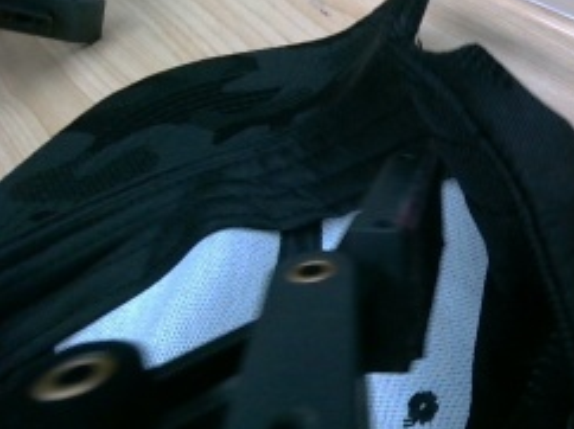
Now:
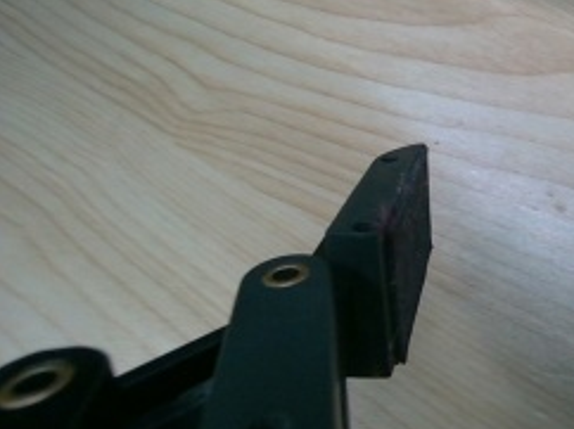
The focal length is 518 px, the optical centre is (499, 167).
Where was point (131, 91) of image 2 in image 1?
hidden
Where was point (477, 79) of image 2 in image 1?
out of view
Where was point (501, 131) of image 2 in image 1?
out of view
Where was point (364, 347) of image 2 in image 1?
on the gripper
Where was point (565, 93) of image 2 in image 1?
out of view
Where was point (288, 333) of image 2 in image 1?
on the gripper
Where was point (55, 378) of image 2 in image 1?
on the gripper
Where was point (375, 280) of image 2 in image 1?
on the gripper
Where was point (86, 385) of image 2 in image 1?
on the gripper
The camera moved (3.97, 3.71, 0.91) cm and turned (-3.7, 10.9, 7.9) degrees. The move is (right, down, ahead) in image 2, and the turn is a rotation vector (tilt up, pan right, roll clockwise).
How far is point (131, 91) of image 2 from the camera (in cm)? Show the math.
In image 1: hidden, so can't triangulate
Estimated depth ≈ 15.2 cm
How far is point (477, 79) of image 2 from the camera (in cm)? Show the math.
In image 1: out of view, so can't triangulate
Estimated depth ≈ 14.9 cm
